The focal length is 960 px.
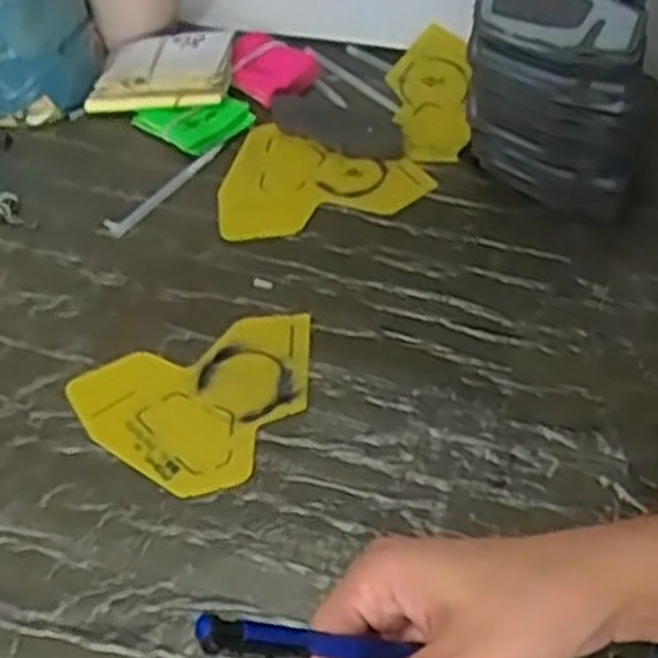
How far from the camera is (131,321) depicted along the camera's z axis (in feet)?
1.825

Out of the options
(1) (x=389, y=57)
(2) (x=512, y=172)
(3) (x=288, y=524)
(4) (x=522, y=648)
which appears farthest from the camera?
(1) (x=389, y=57)

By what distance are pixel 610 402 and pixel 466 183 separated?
7.50 inches

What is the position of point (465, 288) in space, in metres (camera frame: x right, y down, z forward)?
(0.081, -0.023, 0.567)

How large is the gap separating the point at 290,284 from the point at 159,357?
0.089m

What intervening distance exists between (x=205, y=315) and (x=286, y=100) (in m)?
0.180

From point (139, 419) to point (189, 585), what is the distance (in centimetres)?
10.0

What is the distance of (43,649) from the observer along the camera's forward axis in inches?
17.06

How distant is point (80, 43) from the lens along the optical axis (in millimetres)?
675

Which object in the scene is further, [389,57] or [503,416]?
[389,57]

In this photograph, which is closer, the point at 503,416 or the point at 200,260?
the point at 503,416

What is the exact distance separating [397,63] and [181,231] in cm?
20.9

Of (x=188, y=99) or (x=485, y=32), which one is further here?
(x=188, y=99)

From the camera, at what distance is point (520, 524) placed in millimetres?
465

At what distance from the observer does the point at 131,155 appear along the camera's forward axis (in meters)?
0.654

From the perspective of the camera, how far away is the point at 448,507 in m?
0.471

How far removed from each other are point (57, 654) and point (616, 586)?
0.833 ft

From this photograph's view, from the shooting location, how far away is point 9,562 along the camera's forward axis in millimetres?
462

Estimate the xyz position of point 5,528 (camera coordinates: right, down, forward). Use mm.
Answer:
(-156, 98, 474)

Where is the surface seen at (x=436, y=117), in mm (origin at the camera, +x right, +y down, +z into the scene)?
(74, -142, 661)

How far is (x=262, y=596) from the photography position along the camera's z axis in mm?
445

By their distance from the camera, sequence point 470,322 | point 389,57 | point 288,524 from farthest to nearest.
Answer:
point 389,57, point 470,322, point 288,524

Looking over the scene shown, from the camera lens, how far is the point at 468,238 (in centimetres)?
59.5
